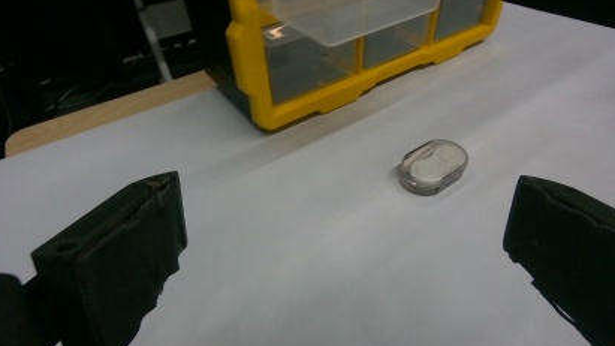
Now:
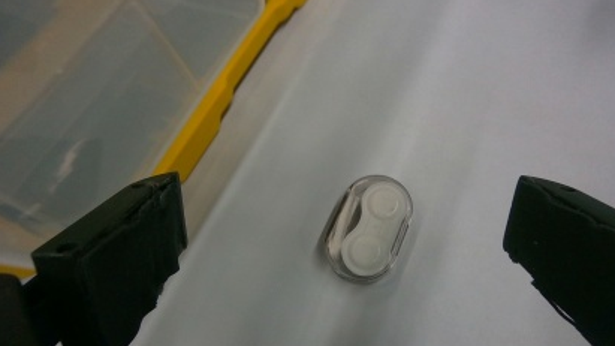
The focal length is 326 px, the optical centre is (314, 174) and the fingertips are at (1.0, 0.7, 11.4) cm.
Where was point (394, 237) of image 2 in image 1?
[449, 172]
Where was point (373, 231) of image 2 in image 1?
[436, 164]
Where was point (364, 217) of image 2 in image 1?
[433, 156]
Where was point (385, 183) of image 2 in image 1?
[455, 146]
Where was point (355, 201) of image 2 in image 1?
[432, 148]
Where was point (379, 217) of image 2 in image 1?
[443, 160]
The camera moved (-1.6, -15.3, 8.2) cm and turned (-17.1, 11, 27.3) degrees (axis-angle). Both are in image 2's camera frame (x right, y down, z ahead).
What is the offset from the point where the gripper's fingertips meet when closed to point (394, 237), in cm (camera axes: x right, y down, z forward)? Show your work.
Same point in image 1: (449, 172)
Lens distortion: small
With the camera's turn undone = (449, 172) rotated by (17.1, -11, -27.3) degrees = (350, 28)
Disparity in y = 28 - 237 = -209 px
Pixels from centre = 28 - 174 = -146 px
Depth = (focal length * move down - pixels from centre * move ahead) / disparity = (326 * (-15.3) - (-146) * 8.2) / (-209) = (-4987.8 - (-1197.2)) / (-209) = -3790.6 / (-209) = 18.1 cm
Right of the camera = (x - centre x) * depth / focal length = (394 - 314) * 18.1 / 326 = 4.4 cm
Down from the camera = (y - centre y) * depth / focal length = (237 - 174) * 18.1 / 326 = 3.5 cm
Offset = (right, down, depth) - fingertips = (4.4, 3.5, 18.1) - (1.0, 0.7, 11.4) = (3.4, 2.8, 6.7) cm
Between the fingers? no
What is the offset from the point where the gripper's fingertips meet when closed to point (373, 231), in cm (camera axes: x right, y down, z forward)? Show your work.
Same point in image 1: (436, 164)
Lens distortion: small
With the camera's turn undone = (436, 164) rotated by (17.1, -11, -27.3) degrees = (335, 26)
Disparity in y = 26 - 231 = -205 px
Pixels from centre = 26 - 174 = -148 px
Depth = (focal length * move down - pixels from centre * move ahead) / disparity = (326 * (-15.3) - (-148) * 8.2) / (-205) = (-4987.8 - (-1213.6)) / (-205) = -3774.2 / (-205) = 18.4 cm
Right of the camera = (x - centre x) * depth / focal length = (373 - 314) * 18.4 / 326 = 3.3 cm
Down from the camera = (y - centre y) * depth / focal length = (231 - 174) * 18.4 / 326 = 3.2 cm
Offset = (right, down, depth) - fingertips = (3.3, 3.2, 18.4) - (1.0, 0.7, 11.4) = (2.3, 2.5, 7.0) cm
Between the fingers? no
